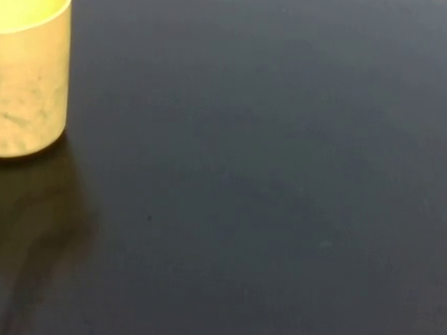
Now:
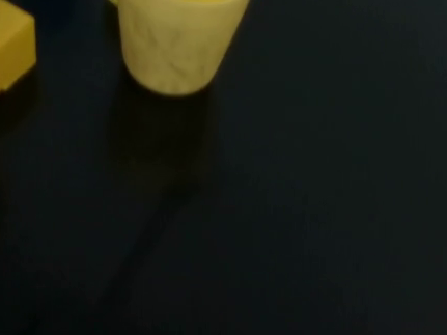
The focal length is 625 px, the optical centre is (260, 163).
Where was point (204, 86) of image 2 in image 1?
[57, 138]
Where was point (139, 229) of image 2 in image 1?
[9, 289]
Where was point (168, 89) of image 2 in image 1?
[13, 147]
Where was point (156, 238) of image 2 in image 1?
[31, 292]
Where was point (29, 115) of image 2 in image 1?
out of view
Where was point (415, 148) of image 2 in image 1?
[294, 138]
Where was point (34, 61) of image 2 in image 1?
out of view
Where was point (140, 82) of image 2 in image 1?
out of view
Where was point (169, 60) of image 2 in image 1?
[2, 110]
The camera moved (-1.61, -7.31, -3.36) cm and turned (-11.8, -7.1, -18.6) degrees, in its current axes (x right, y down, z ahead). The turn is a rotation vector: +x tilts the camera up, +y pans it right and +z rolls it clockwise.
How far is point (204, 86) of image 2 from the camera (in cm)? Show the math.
Match in image 1: (57, 138)
Lens distortion: small
Without the rotation = (57, 138) rotated by (11.8, 7.1, 18.6) degrees = (172, -42)
Parallax in y = -42 - 86 = -128 px
Pixels from centre = -42 - 163 = -205 px
Depth = (focal length × move down - pixels from centre × move ahead) / parallax = (625 × (-7.31) - (-205) × (-3.36)) / (-128) = (-4568.75 - 688.8) / (-128) = -5257.55 / (-128) = 41.1 cm
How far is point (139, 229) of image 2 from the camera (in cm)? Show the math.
Match in image 1: (9, 289)
Lens distortion: small
Without the rotation = (9, 289) rotated by (11.8, 7.1, 18.6) degrees = (90, 88)
Parallax in y = 88 - 229 = -141 px
Pixels from centre = 88 - 163 = -75 px
Depth = (focal length × move down - pixels from centre × move ahead) / parallax = (625 × (-7.31) - (-75) × (-3.36)) / (-141) = (-4568.75 - 252) / (-141) = -4820.75 / (-141) = 34.2 cm
